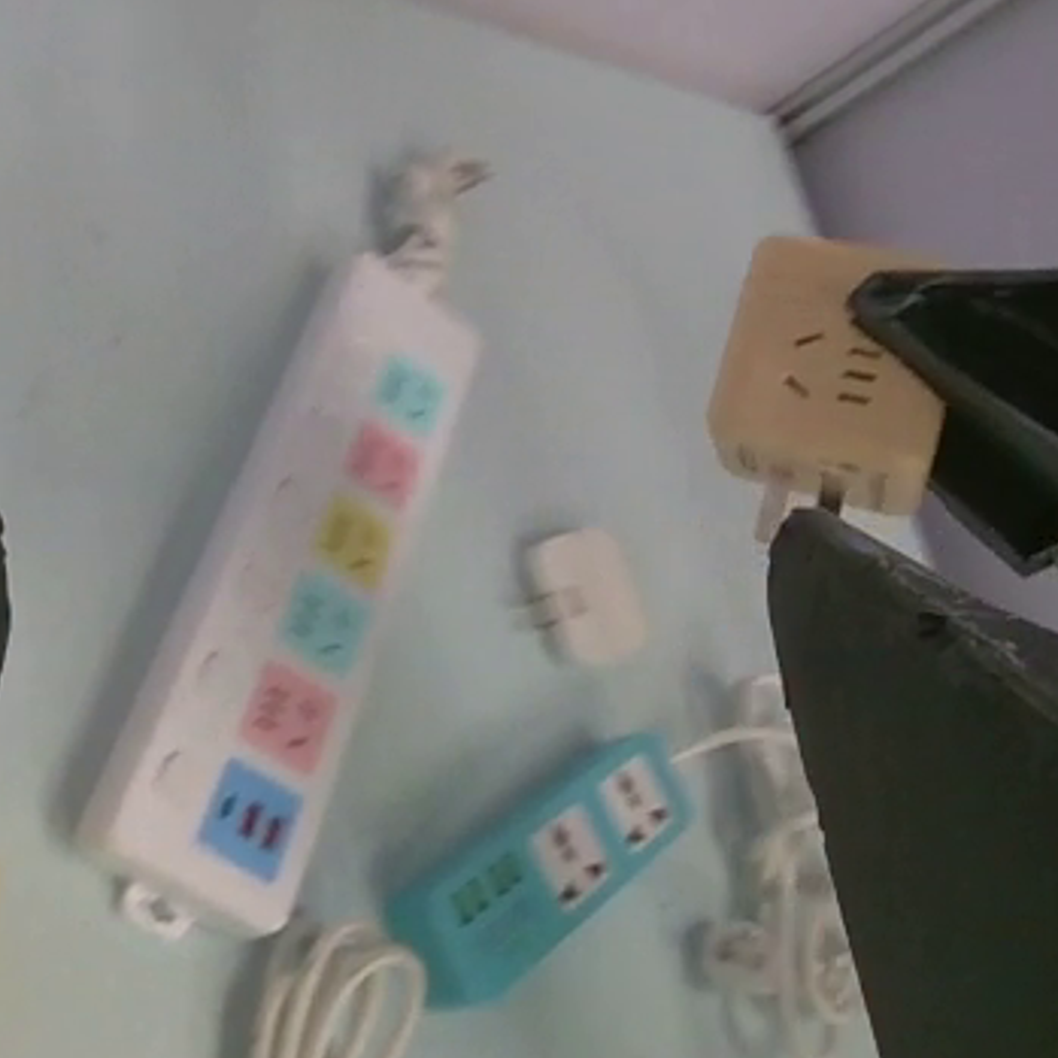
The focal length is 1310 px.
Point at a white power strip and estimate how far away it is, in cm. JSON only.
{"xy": [204, 807], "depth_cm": 45.9}
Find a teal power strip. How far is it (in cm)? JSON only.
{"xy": [489, 910], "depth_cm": 51.3}
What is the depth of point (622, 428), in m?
0.734
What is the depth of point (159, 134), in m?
0.614
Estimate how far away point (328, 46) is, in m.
0.715
